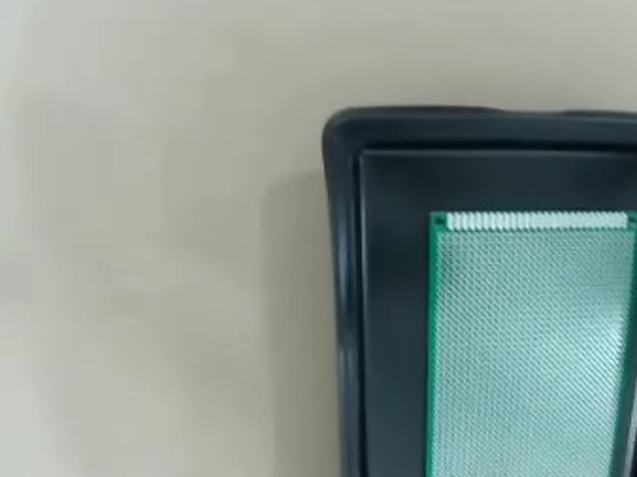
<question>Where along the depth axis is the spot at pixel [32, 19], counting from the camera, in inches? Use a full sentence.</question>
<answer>Looking through the camera, the spot at pixel [32, 19] is about 8.4 inches away.</answer>
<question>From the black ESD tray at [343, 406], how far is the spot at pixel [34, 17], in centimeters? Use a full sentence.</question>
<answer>The black ESD tray at [343, 406] and the spot at pixel [34, 17] are 16.9 centimeters apart.</answer>
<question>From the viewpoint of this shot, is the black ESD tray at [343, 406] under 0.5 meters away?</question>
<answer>Yes.</answer>
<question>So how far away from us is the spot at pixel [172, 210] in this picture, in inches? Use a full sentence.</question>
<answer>The z-distance from the camera to the spot at pixel [172, 210] is 9.0 inches.</answer>
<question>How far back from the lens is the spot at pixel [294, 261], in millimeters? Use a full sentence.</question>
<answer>The spot at pixel [294, 261] appears at a camera distance of 233 millimeters.</answer>
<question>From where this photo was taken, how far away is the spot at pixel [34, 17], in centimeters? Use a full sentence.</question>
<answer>The camera is separated from the spot at pixel [34, 17] by 21.4 centimeters.</answer>
